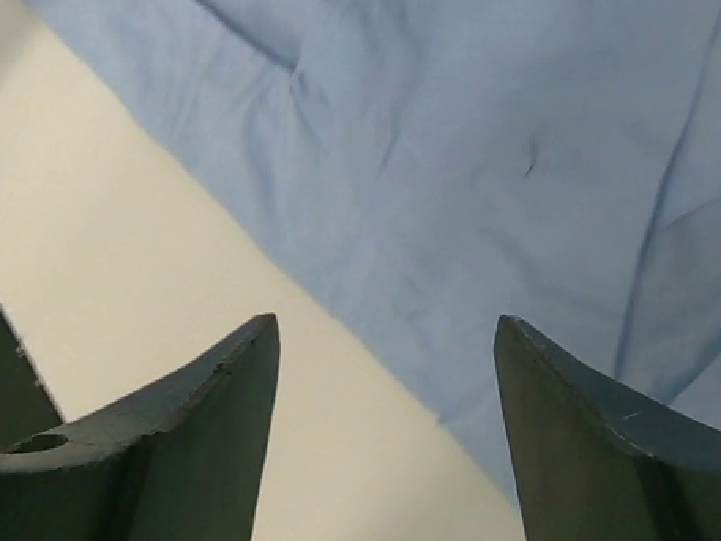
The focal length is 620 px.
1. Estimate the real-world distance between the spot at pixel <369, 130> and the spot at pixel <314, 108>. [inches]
1.4 in
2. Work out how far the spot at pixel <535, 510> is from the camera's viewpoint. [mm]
112 mm
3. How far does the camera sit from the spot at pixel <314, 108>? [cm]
33.9 cm
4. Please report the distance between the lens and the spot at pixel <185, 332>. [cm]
38.8 cm
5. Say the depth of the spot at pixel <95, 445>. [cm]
7.4 cm
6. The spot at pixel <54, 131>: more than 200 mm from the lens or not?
yes
